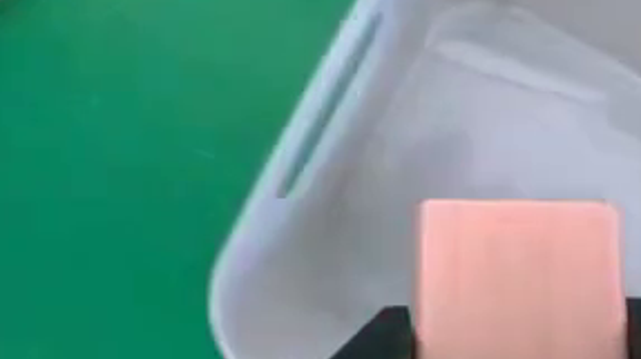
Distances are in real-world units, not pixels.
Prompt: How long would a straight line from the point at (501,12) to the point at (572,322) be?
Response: 174 mm

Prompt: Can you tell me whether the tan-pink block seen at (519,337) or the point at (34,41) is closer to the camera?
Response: The tan-pink block seen at (519,337)

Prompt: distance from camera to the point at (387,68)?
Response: 244 mm

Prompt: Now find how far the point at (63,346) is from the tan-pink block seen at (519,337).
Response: 217 mm

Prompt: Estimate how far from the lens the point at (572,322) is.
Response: 91 mm

